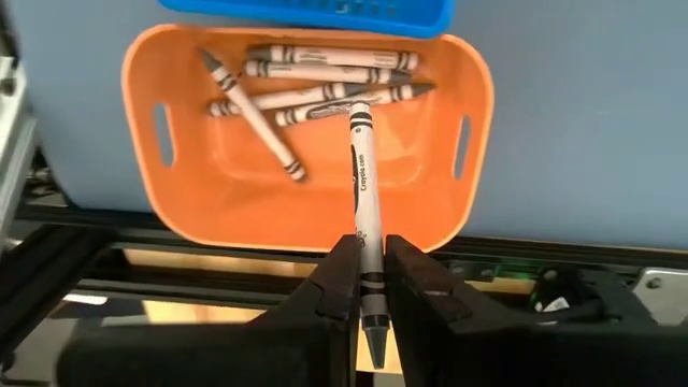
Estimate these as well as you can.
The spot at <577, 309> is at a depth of 223 mm.
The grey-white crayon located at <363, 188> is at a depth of 114 mm.
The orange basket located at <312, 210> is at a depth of 202 mm.
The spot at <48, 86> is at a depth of 205 mm.
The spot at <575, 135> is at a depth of 205 mm.
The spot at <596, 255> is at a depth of 235 mm.
